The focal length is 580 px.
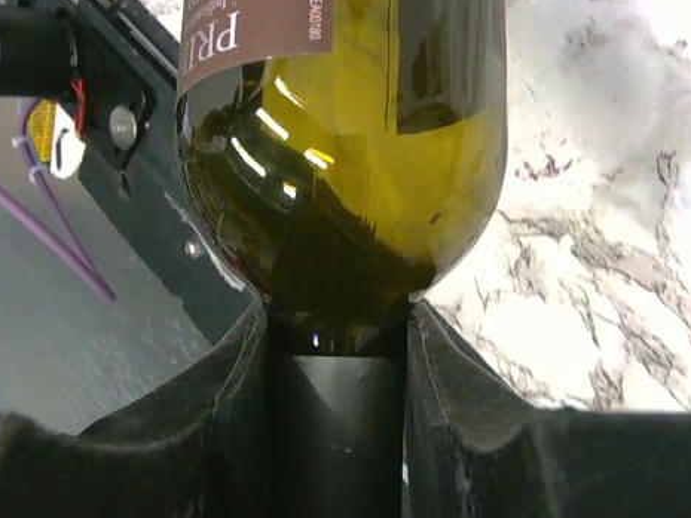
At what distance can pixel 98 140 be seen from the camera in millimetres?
434

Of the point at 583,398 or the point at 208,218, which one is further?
the point at 583,398

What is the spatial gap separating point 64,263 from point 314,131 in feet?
1.542

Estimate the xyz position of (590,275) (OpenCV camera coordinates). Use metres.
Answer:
(0.107, 0.007, 0.248)

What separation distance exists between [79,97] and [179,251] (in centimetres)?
13.9

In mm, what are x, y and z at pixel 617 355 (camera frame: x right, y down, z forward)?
(118, 42, 249)

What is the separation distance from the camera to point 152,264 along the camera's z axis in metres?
0.432

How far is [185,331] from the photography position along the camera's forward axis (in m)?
0.425

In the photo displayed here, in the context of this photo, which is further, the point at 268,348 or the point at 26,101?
the point at 26,101

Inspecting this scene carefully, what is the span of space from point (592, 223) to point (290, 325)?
0.171m

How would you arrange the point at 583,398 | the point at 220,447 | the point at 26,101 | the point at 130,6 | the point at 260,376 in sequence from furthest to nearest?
the point at 26,101 > the point at 130,6 > the point at 583,398 > the point at 260,376 > the point at 220,447

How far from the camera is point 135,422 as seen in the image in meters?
0.077

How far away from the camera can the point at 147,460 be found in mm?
49

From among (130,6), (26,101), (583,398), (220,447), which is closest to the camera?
(220,447)

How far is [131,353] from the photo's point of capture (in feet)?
1.554

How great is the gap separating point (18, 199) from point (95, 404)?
0.197 metres

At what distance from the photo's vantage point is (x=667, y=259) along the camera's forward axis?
22.8 cm

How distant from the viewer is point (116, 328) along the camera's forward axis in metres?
0.479

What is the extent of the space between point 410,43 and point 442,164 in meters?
0.023

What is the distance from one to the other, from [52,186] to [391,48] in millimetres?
466

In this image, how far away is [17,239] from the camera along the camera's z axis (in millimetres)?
553

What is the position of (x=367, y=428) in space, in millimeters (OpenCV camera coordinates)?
(4, 32, 112)

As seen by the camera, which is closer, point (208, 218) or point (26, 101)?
point (208, 218)
